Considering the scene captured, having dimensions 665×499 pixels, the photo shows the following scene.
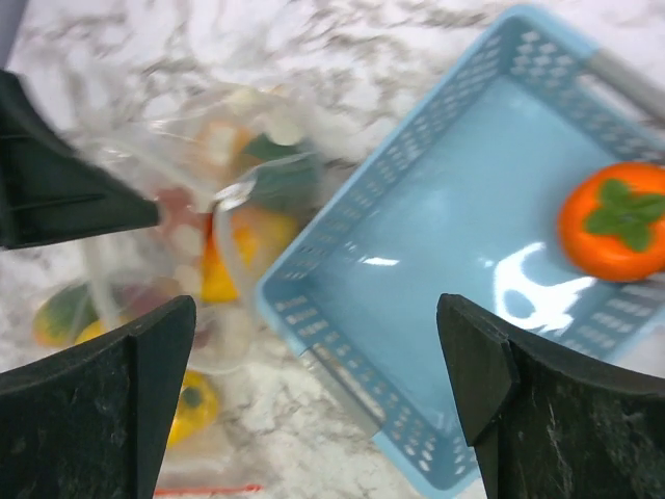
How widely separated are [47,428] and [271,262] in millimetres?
280

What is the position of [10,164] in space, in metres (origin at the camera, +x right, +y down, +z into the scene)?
(-0.186, -0.050, 0.232)

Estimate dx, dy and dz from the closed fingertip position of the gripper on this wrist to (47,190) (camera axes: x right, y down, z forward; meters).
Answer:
(-0.166, -0.055, 0.094)

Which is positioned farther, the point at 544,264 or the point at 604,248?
the point at 544,264

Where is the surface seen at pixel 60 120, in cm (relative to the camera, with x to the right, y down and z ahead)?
(-34.2, -16.4, 50.5)

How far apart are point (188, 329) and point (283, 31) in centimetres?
37.7

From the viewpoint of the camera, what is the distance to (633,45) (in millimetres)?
328

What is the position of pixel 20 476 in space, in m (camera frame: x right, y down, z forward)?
(-0.051, 0.036, 0.066)

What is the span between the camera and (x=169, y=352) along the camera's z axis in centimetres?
12.4

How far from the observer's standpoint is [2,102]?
0.220 metres

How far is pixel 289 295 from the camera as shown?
14.11 inches

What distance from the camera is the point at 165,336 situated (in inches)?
4.76

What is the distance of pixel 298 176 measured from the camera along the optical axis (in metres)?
0.361

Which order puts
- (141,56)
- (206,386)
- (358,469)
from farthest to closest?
(141,56) → (206,386) → (358,469)

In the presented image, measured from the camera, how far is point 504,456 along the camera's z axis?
3.72 inches

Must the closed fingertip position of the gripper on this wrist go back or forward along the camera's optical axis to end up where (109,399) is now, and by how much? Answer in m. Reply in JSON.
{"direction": "back", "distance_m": 0.059}

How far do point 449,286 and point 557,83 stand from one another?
18.0cm

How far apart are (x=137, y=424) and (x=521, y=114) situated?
0.363 meters

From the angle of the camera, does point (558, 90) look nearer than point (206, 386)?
Yes

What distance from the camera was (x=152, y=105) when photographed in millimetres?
465

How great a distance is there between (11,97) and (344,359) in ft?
0.936

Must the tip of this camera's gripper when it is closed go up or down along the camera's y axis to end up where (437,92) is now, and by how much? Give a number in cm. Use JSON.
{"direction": "up", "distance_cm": 12.9}

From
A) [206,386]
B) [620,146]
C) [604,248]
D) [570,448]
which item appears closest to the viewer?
[570,448]

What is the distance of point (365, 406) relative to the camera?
308mm

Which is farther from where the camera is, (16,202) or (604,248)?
(604,248)

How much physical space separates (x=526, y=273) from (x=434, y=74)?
0.646ft

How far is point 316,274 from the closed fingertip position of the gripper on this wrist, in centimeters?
24.8
